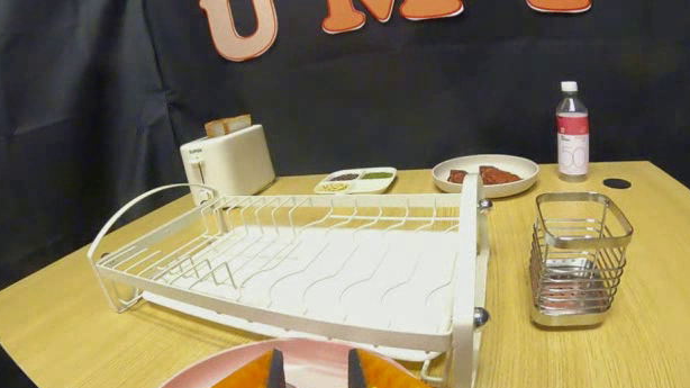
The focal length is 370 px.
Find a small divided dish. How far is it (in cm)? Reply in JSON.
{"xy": [356, 180], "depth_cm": 72.6}
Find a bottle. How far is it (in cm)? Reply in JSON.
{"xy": [572, 133], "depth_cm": 49.0}
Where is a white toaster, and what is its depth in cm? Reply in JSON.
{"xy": [228, 159], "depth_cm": 71.4}
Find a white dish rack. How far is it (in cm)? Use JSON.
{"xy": [298, 268], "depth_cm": 42.5}
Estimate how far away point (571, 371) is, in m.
0.178
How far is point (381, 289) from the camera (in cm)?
34.7
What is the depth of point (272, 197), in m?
0.500
